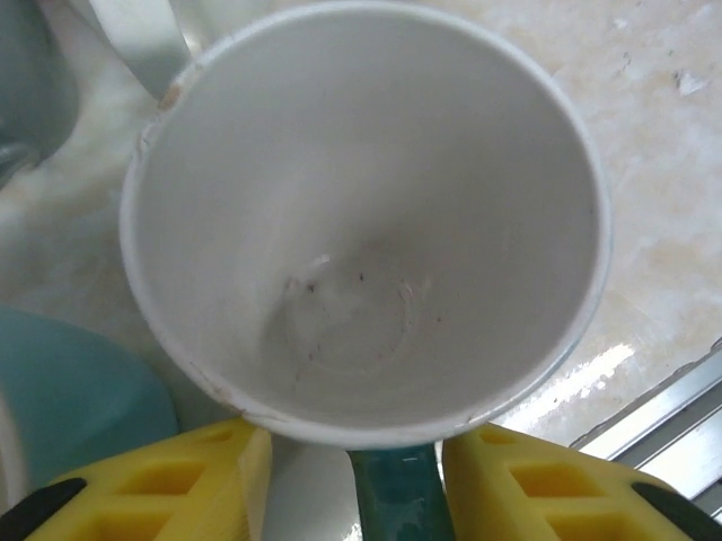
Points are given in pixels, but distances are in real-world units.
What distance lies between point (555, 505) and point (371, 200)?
0.318 ft

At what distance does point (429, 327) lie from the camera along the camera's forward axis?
139 mm

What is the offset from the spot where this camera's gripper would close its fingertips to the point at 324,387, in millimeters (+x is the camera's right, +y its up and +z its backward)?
(-10, -2, -47)

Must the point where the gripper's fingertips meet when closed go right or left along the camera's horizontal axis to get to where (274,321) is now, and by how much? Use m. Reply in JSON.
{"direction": "left", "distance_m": 0.026}

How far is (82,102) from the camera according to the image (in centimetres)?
18.5

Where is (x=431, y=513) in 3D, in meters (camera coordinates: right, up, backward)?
(0.014, -0.042, -0.077)

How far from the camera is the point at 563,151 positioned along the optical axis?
8.3 cm

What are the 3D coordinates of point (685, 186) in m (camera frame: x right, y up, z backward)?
(0.147, 0.039, -0.195)

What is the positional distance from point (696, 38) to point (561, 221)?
203mm

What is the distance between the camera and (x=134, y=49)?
95 mm

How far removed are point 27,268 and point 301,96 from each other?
0.141 m

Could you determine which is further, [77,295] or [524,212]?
[77,295]

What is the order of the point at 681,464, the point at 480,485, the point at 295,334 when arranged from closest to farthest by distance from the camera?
the point at 480,485 → the point at 295,334 → the point at 681,464

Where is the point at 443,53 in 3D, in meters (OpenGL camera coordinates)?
(0.019, 0.046, -0.091)

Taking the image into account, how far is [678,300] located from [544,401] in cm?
7.4

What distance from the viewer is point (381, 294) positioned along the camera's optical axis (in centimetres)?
15.6

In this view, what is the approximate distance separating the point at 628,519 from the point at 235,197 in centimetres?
9.3

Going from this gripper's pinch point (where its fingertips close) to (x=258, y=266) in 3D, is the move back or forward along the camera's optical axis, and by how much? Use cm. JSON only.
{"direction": "forward", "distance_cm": 3.2}

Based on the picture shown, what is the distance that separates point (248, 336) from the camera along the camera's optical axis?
11.4 cm

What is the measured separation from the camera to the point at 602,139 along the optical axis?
0.645 feet

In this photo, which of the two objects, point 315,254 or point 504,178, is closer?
point 504,178

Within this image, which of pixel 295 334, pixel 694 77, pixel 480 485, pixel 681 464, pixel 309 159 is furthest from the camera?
pixel 694 77

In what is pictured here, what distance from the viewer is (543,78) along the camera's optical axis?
0.083m

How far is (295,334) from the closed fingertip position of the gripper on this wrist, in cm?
6.3

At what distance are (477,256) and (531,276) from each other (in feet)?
0.080

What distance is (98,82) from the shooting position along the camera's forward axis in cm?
18.7

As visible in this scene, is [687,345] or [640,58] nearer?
[687,345]
